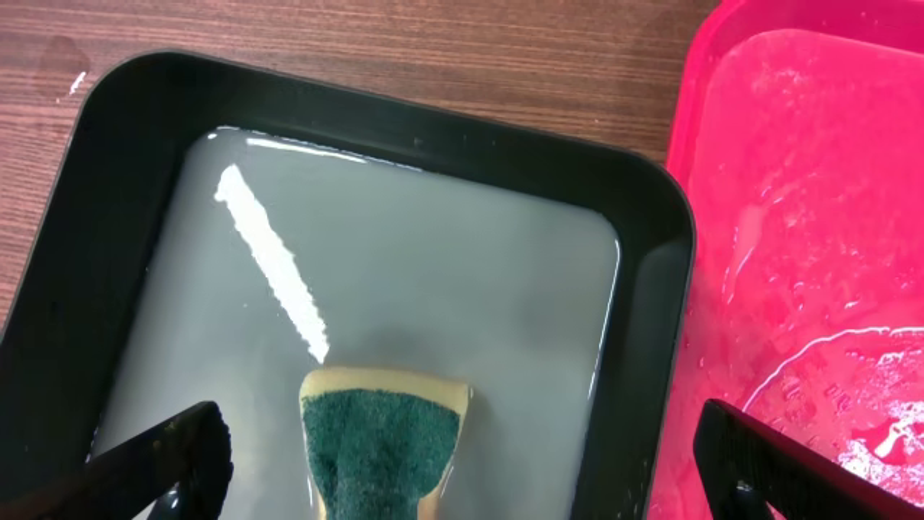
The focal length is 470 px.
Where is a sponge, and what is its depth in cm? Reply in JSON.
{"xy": [383, 416], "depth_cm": 14.0}
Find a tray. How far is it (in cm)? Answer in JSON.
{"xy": [175, 94], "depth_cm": 16.2}
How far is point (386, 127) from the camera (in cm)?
16.0
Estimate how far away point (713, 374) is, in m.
0.168
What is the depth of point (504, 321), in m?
0.170
